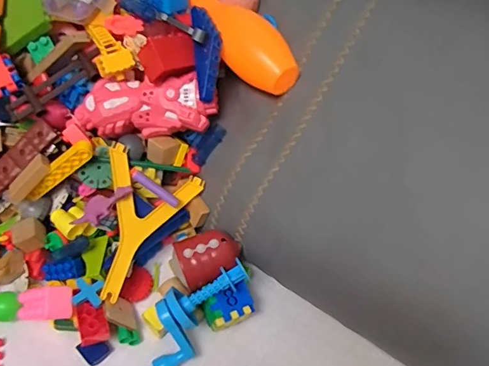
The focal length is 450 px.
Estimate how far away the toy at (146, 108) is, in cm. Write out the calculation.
Edges: (73, 113), (217, 102)
Physical span: about 17.7 cm
Apparent span = sqrt((217 - 73)^2 + (113 - 102)^2) = 144 px
Distance from the camera = focal length * physical span / apparent span = 450 * 17.7 / 144 = 55.3 cm
